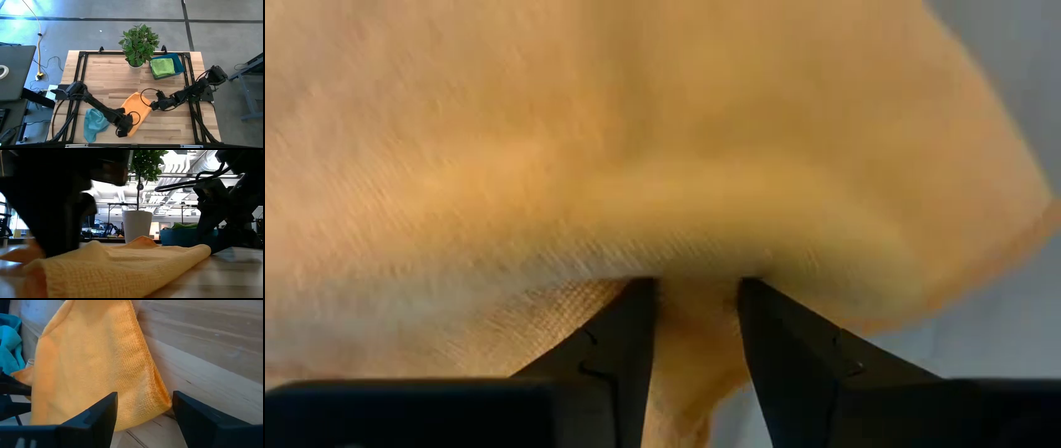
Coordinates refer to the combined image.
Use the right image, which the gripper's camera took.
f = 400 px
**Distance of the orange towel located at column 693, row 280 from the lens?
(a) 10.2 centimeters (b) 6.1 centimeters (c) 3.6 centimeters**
(a) 10.2 centimeters

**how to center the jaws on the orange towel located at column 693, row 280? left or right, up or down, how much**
Left by 0.3 centimeters, up by 0.8 centimeters

